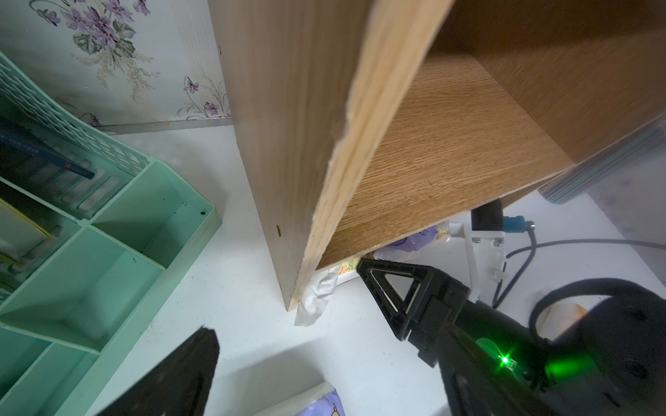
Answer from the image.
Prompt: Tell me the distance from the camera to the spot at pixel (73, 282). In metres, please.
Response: 0.222 m.

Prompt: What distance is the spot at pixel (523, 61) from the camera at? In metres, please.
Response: The camera is 0.257 m from the spot at pixel (523, 61).

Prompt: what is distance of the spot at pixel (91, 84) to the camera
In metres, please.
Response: I'd say 0.332 m.

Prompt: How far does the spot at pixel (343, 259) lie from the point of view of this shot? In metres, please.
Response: It's 0.155 m away.

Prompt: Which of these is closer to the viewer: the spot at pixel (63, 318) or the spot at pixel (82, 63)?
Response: the spot at pixel (63, 318)

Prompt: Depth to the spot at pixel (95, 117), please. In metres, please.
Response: About 0.367 m.

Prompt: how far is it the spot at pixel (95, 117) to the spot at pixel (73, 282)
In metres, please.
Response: Estimated: 0.276 m.

